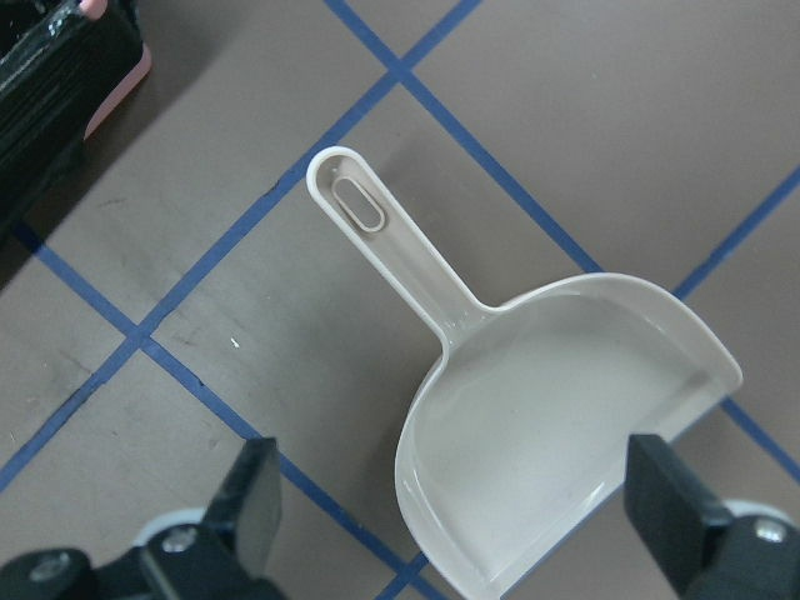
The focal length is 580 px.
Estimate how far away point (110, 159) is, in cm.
36.7
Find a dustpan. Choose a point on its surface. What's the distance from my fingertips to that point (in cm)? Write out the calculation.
Where the fingertips would meet: at (451, 440), depth ≈ 15.9 cm
Dustpan: at (550, 426), depth ≈ 39.1 cm
Ahead = object depth − fingertip depth = 39.1 − 15.9 = 23.2 cm
Right of the fingertips ≈ 8.3 cm
Down from the fingertips ≈ 4.7 cm
Distance = √(ahead² + right² + down²) = √(23.2² + 8.3² + 4.7²) = 25.1 cm
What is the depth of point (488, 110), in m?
0.378
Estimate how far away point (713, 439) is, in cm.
40.1
